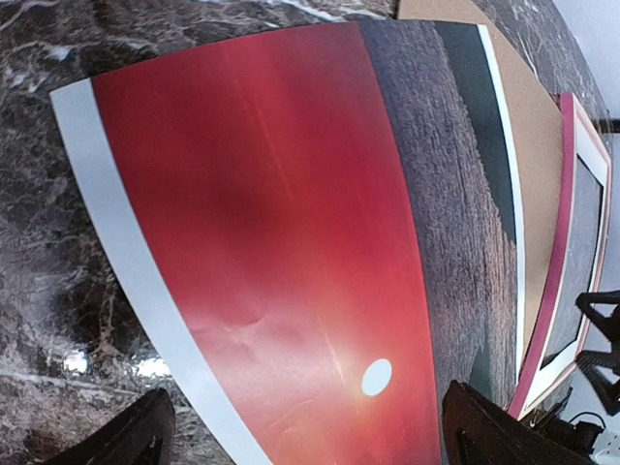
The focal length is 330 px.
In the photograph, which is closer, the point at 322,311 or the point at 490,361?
the point at 322,311

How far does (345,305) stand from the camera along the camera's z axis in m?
0.17

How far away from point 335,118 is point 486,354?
25.1 cm

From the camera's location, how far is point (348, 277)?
0.544 ft

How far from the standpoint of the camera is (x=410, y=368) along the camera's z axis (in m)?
0.20

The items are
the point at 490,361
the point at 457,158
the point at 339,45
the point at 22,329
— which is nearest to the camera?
the point at 22,329

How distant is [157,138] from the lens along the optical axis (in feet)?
0.38

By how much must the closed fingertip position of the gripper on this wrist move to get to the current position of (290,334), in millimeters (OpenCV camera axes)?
(-8, -6, 62)

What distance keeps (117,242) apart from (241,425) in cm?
10.8

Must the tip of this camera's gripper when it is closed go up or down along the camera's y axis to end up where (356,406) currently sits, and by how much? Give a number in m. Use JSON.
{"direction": "down", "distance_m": 0.052}

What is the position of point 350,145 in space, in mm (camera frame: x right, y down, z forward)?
(23, -43, 157)

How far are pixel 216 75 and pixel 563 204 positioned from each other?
1.316ft

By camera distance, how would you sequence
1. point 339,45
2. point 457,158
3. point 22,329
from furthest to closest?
point 457,158, point 339,45, point 22,329

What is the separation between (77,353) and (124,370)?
0.87 inches

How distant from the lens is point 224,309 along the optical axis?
0.14 meters

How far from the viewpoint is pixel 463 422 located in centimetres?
7.8

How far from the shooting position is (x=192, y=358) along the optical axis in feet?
0.44

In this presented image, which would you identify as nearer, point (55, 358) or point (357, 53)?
point (55, 358)

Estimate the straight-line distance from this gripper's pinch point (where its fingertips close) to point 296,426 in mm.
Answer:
90

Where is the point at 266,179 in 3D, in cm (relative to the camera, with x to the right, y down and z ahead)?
(-1.5, -2.3, 13.9)

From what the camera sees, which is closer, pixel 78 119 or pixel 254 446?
pixel 78 119

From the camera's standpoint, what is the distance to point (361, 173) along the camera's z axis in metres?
0.16

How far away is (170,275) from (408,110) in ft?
0.49

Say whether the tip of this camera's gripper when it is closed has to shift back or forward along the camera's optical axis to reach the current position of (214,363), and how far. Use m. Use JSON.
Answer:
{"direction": "forward", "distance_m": 0.046}

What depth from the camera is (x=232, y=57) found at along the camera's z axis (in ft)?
0.41

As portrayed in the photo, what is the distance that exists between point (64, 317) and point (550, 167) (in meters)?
0.43

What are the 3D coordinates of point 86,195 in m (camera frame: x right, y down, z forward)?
(-0.080, -0.014, 0.106)
